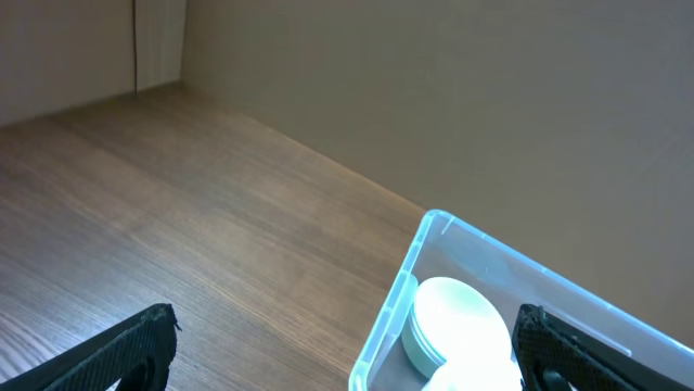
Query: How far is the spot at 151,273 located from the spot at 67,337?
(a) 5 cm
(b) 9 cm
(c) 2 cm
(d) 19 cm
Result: b
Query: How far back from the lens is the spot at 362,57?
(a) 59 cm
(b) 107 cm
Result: a
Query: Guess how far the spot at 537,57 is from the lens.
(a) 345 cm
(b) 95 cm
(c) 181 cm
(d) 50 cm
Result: d
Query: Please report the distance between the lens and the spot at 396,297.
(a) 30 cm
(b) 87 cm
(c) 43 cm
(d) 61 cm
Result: a
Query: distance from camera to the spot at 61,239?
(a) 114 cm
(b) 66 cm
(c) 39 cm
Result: c
